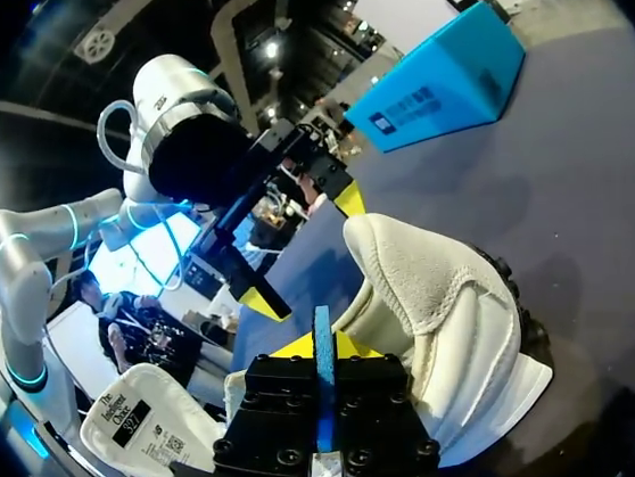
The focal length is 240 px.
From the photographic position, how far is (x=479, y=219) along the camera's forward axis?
18.4cm

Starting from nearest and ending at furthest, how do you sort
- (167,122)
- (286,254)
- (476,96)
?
1. (167,122)
2. (476,96)
3. (286,254)

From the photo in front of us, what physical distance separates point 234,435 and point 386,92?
0.47 meters

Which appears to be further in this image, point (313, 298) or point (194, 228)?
point (194, 228)

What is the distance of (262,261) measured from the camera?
3.04 metres

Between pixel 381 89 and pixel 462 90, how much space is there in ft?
0.53

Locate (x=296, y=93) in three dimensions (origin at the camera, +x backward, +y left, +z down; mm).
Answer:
(-6258, 671, -4348)

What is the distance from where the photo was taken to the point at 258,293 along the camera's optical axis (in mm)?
173

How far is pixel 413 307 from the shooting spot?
0.228 feet

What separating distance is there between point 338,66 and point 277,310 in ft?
24.87

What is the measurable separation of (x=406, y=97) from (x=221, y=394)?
156.0 cm

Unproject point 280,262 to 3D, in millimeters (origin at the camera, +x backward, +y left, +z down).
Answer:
(-741, 116, 74)

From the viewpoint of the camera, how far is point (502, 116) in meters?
0.22

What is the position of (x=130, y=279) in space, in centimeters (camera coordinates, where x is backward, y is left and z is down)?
(-138.2, 141.7, 29.5)

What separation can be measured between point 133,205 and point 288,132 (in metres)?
0.42

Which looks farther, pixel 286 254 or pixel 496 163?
pixel 286 254

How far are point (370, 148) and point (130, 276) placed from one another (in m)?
1.80

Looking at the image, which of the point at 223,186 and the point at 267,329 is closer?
the point at 223,186

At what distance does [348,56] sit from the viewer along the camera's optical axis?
5.47m

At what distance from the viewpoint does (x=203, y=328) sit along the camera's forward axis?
3.12m

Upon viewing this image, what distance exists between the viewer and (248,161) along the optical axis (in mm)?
171

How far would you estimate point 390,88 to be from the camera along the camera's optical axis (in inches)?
13.35

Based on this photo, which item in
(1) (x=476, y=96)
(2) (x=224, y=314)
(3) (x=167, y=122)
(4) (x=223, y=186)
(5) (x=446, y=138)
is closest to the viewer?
(3) (x=167, y=122)
